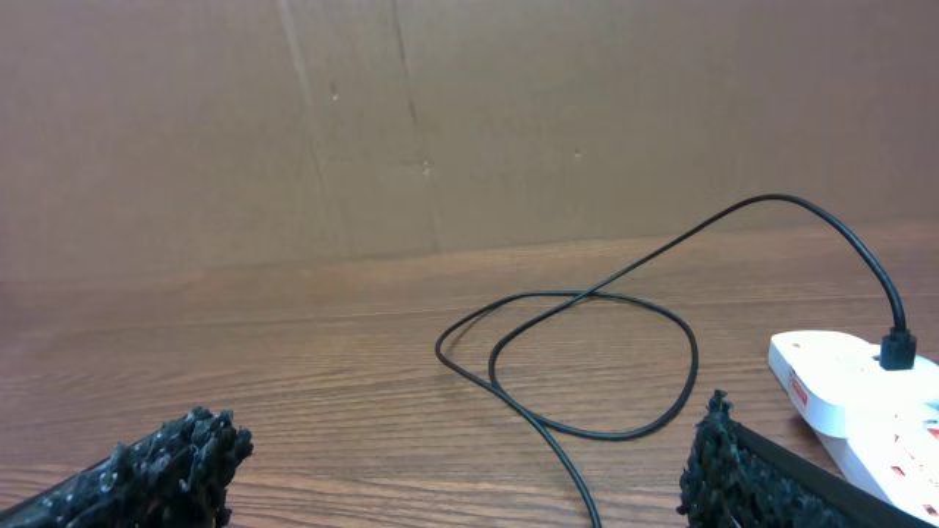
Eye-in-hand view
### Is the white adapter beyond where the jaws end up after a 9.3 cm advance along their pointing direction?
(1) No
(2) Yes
2

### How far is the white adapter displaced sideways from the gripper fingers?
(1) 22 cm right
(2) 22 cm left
1

